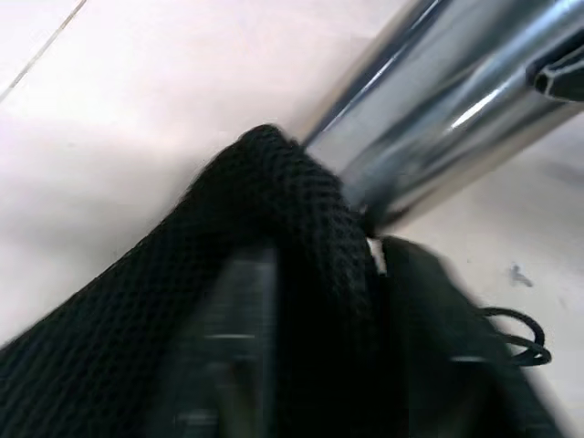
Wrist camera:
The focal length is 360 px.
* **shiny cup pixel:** (439, 99)
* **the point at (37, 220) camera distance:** 4.8 in
